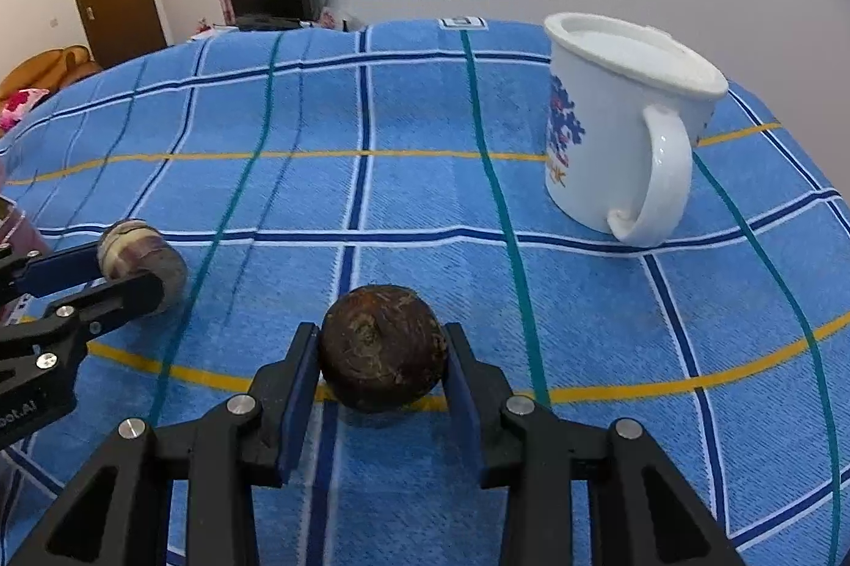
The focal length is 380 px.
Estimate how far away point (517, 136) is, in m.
0.235
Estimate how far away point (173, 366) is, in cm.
13.9
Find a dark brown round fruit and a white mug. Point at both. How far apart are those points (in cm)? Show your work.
Dark brown round fruit: pixel (380, 346), depth: about 10.3 cm
White mug: pixel (632, 98), depth: about 11.6 cm
Gap across the image: about 13.2 cm
Depth gap = 11.6 - 10.3 = 1.3 cm
Distance = sqrt(gap across the image^2 + depth gap^2) = sqrt(13.2^2 + 1.3^2) = 13.3 cm
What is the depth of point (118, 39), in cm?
291.9
